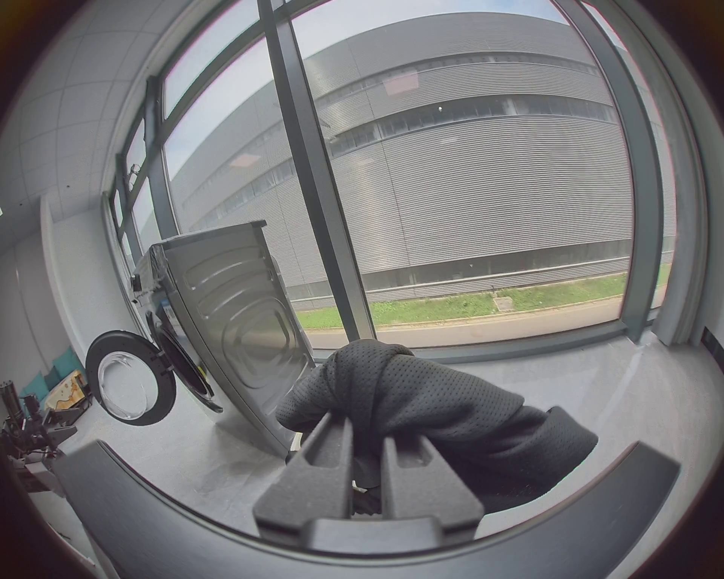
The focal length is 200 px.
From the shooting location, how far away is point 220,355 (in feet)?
1.453

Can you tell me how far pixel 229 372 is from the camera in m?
0.456

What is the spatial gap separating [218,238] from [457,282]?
878 mm

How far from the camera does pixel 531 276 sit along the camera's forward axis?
66.6 centimetres

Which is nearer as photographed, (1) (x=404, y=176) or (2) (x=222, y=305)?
(2) (x=222, y=305)

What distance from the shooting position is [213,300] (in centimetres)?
45.0

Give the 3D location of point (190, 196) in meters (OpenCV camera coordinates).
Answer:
(-1.240, -0.669, 1.046)

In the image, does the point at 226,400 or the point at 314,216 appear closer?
the point at 226,400

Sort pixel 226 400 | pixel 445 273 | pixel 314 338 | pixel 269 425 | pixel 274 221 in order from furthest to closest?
pixel 314 338 > pixel 274 221 > pixel 445 273 > pixel 269 425 > pixel 226 400

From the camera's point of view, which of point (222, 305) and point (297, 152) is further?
point (297, 152)

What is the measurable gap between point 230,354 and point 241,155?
999 mm

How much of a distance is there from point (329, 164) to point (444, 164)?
0.451 metres

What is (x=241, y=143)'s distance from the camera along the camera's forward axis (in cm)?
78.9

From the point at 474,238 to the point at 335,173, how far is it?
0.616 meters

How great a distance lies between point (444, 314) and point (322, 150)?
0.888 metres

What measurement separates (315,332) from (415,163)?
3.295 ft

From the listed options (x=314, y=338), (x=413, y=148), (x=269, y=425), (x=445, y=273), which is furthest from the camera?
(x=314, y=338)

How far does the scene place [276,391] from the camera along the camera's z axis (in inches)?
23.63

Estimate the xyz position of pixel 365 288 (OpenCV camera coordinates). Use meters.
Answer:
(0.014, -0.003, 0.920)

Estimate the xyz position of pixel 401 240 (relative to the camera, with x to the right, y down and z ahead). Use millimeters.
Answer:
(156, -198, 777)

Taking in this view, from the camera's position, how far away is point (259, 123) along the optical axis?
72.1cm

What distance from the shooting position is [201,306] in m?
0.415

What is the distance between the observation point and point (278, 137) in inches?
28.80
